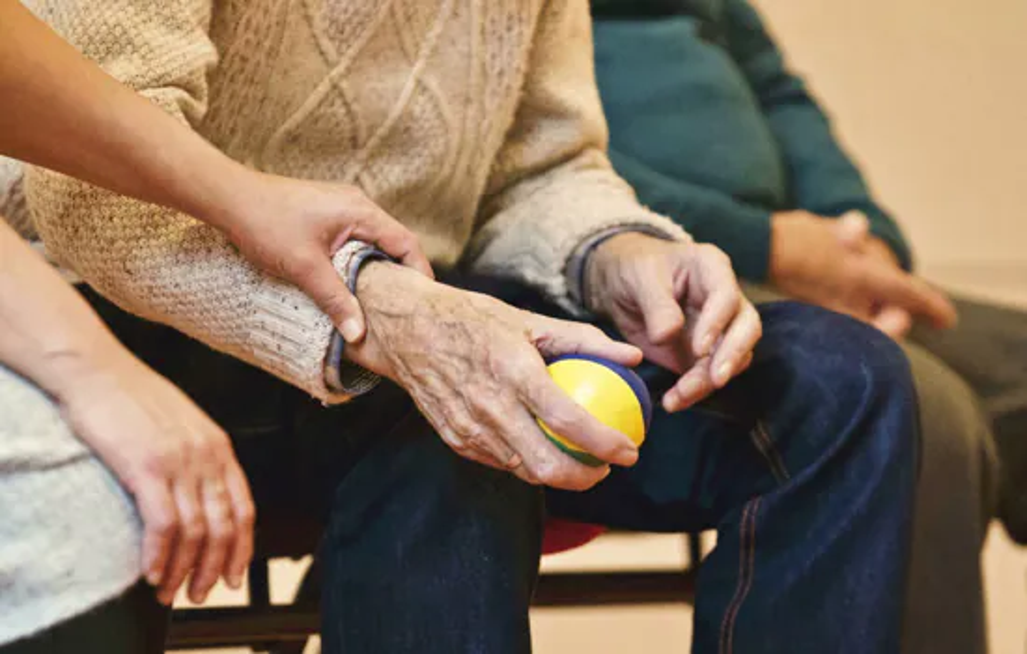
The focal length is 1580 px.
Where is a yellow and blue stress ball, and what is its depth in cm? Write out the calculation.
Pixel: (602, 398)
Opposite edges: (549, 361), (645, 432)
Size in the image = √((645 − 549)² + (432 − 361)²) = 119 px
True size ≈ 6.5 cm
Distance = focal length × true size ÷ size in the image = 1580 × 6.5 ÷ 119 = 86.3 cm
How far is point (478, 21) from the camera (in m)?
1.067
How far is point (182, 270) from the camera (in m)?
0.914
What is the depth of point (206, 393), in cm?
101.2
